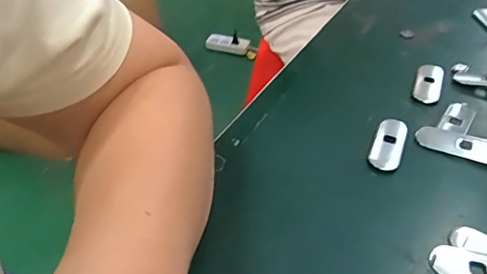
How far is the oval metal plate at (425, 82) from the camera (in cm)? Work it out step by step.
Opposite edges: (432, 64), (423, 104)
Actual size ≈ 3.1 cm
Size in pixels = √((432 - 423)² + (104 - 64)²) = 41 px
Focal length ≈ 450 px
Distance = focal length × actual size / size in pixels = 450 × 3.1 / 41 = 34.0 cm
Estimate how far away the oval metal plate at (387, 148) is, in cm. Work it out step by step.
Opposite edges: (394, 119), (381, 171)
Actual size ≈ 3.6 cm
Size in pixels = √((394 - 381)² + (171 - 119)²) = 54 px
Distance = focal length × actual size / size in pixels = 450 × 3.6 / 54 = 30.0 cm
